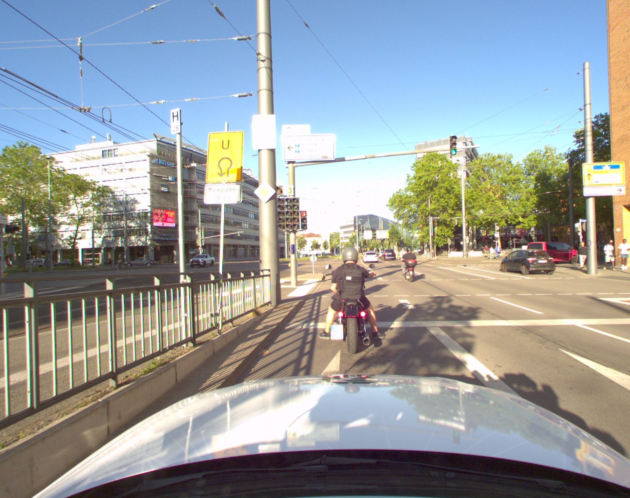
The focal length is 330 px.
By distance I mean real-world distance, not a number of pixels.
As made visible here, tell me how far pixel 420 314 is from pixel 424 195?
56334 millimetres

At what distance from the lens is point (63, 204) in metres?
53.9

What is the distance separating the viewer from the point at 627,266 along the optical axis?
1755 centimetres

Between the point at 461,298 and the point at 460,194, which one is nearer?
the point at 461,298

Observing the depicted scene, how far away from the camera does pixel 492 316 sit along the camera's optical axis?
23.4 feet

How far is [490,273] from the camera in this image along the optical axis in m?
19.3

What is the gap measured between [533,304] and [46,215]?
212ft

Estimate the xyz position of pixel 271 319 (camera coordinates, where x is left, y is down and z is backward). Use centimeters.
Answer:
(100, 167, -798)

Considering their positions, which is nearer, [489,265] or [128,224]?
[489,265]

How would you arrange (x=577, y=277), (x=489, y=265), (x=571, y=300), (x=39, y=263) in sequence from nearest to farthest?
(x=571, y=300)
(x=577, y=277)
(x=489, y=265)
(x=39, y=263)

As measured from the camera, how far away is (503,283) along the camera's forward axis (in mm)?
14036

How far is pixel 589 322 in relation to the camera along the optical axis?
244 inches

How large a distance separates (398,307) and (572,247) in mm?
26860

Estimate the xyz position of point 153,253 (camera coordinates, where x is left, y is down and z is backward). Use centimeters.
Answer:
(3148, 92, -6840)

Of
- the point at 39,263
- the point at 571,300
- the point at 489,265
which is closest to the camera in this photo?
the point at 571,300

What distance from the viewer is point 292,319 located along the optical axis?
748 cm

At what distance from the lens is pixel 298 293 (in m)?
12.1

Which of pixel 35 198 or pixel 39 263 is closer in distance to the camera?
pixel 35 198

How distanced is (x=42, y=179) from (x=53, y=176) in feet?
10.0

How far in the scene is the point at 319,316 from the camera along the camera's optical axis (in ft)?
25.5

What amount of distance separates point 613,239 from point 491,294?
13209 mm

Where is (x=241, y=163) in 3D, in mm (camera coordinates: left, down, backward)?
(1198, -1396, -5607)

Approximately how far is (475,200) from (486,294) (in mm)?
56227
